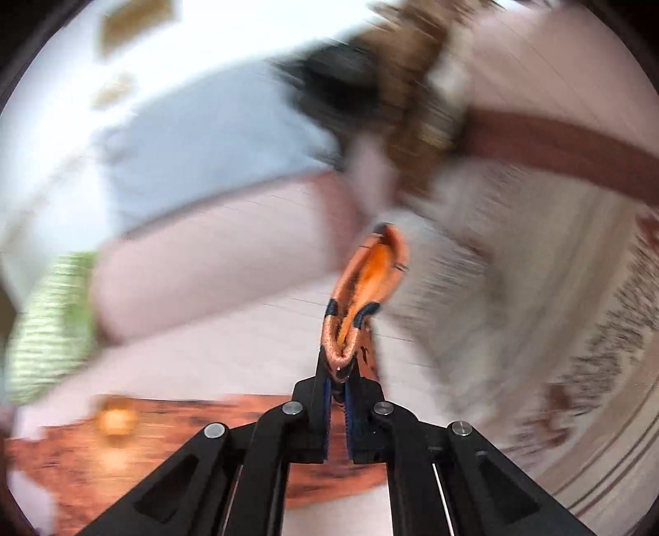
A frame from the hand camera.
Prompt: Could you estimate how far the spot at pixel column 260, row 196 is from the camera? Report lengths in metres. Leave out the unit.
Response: 0.548

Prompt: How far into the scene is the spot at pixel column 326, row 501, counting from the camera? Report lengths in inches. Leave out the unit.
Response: 8.0

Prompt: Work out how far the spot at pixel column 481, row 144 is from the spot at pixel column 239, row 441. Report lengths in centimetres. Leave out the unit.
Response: 42.6

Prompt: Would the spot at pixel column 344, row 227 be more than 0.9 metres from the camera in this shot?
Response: Nope.

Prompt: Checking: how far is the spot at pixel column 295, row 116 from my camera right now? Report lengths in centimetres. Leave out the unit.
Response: 55.7

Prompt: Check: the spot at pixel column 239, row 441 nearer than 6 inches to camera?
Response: Yep.

